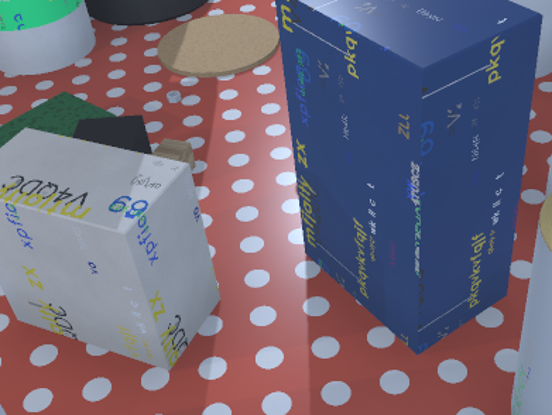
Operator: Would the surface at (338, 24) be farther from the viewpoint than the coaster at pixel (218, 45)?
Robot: no
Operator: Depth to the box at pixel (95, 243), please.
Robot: 341 millimeters
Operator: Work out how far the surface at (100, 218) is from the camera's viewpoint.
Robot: 336 millimeters
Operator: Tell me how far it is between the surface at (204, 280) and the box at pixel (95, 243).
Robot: 74 millimeters
